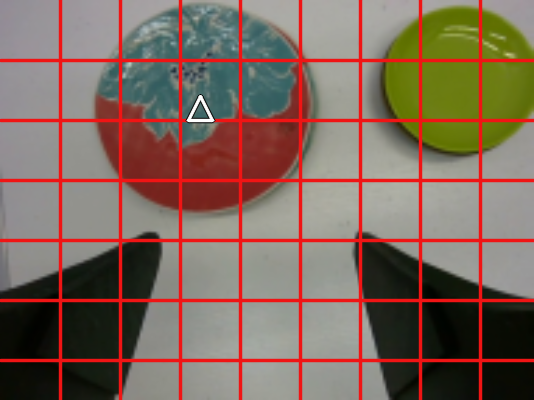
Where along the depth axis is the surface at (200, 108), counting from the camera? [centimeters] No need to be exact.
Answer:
33
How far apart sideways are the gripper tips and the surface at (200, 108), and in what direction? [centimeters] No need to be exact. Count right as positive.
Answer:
-6
